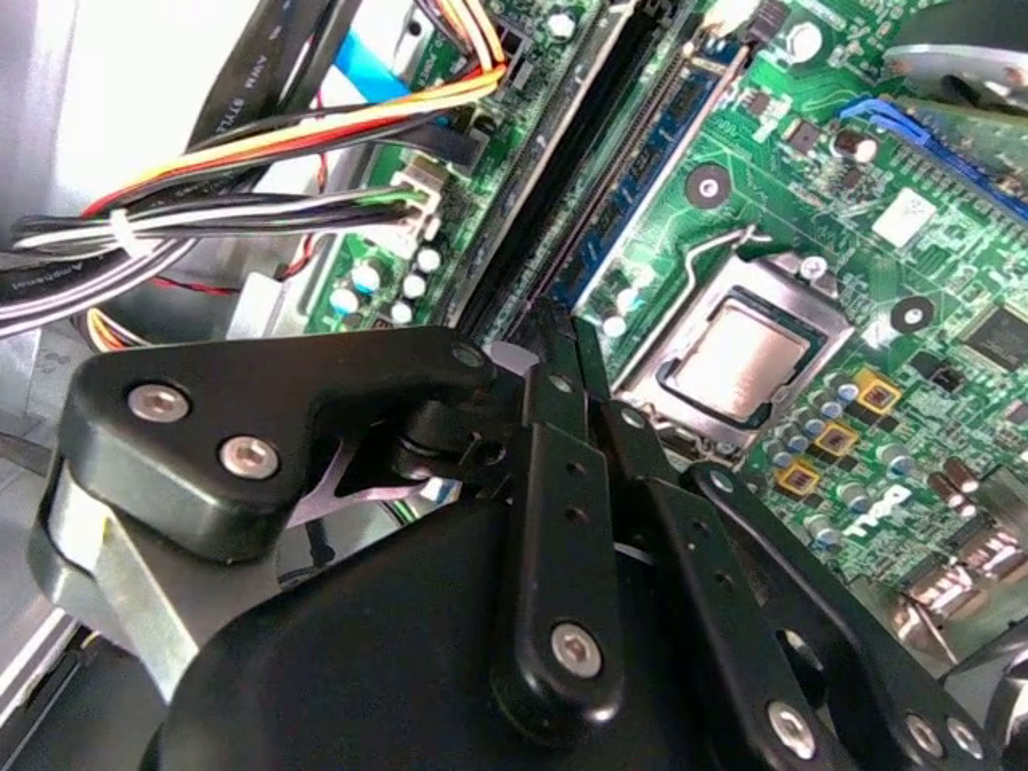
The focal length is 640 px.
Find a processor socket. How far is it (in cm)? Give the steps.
Position in the image: (726, 362)
Edges: (671, 423), (799, 281)
Size in pixels = √((799 − 671)² + (423 − 281)²) = 191 px
Actual size ≈ 5.6 cm
Distance from the camera = focal length × actual size ÷ size in pixels = 640 × 5.6 ÷ 191 = 18.8 cm
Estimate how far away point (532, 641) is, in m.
0.063
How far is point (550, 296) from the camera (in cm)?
18.4
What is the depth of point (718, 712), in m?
0.070
